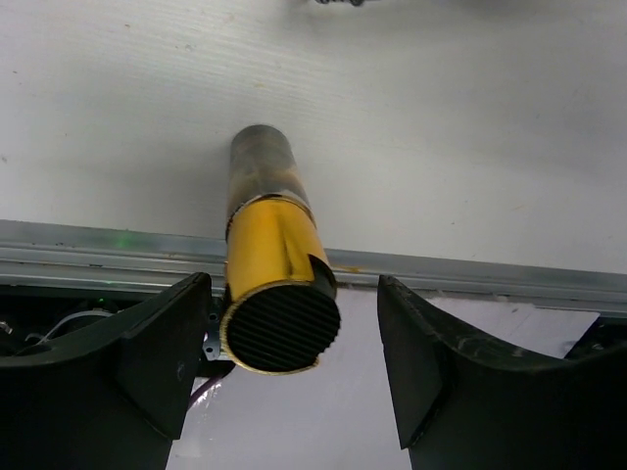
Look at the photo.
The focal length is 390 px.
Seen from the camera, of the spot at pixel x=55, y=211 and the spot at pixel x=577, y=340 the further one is the spot at pixel x=577, y=340.
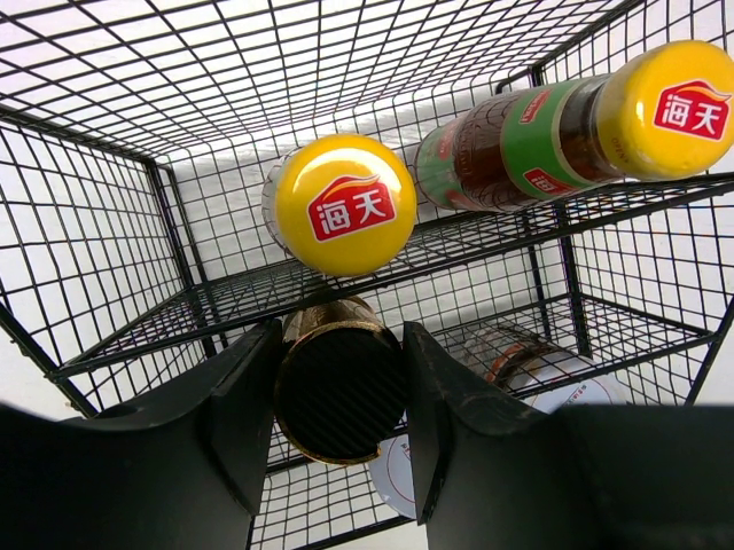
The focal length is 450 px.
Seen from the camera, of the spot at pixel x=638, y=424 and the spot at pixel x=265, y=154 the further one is the spot at pixel x=265, y=154.
